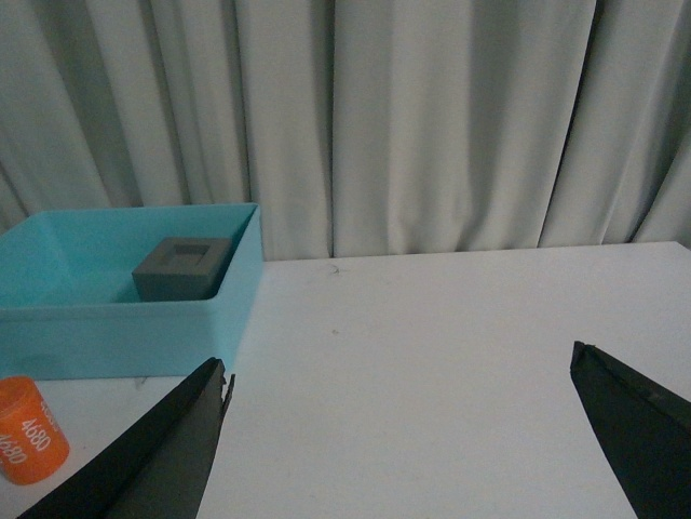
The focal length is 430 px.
1. In the camera view, which way is the orange cylinder from the rectangular-recess gray cube located at 186,269: left or right?
left
2. Tell me whether the rectangular-recess gray cube located at 186,269 needs to go down or up in the image to reach the orange cylinder.
down
